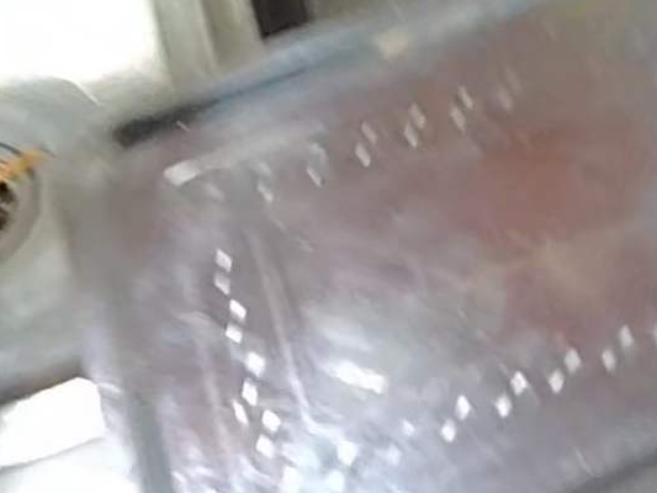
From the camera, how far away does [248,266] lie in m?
0.39

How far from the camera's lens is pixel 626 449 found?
325 mm

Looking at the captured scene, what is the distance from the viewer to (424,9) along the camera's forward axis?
40.0 cm

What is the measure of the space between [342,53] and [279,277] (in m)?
0.11

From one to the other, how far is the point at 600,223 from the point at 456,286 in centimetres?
7.3

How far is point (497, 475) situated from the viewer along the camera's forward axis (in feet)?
1.11

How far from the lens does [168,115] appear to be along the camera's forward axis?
412 millimetres

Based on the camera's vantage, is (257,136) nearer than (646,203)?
No

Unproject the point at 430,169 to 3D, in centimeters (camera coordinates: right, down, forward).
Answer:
(4.9, -3.7, 38.4)

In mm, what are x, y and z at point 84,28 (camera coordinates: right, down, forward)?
(-207, -194, 754)

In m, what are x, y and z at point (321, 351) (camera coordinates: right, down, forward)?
(0.000, 0.045, 0.373)

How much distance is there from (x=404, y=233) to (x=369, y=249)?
0.058 ft

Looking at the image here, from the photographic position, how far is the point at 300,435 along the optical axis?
0.36 m

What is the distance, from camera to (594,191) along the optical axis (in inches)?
14.39

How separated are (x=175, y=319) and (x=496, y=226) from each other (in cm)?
14.8

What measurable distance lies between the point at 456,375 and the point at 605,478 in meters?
0.07

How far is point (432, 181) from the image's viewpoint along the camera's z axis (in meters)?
0.38

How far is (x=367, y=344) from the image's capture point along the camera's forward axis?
0.37 metres

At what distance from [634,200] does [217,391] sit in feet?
0.67
